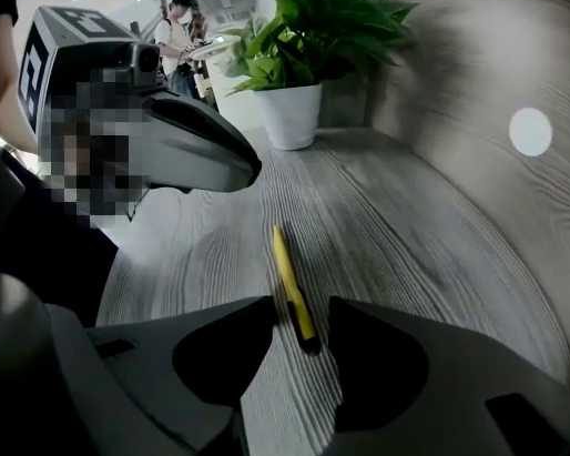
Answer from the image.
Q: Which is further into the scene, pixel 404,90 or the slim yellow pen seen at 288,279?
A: It's pixel 404,90.
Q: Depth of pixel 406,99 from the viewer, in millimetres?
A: 187 mm from the camera.
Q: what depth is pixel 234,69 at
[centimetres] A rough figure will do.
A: Approximately 18 cm.
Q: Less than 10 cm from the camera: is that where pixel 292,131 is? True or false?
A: false
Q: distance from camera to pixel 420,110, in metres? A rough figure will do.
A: Around 0.17 m.
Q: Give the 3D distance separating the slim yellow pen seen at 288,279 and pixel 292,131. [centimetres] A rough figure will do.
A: It comes to 21 cm.
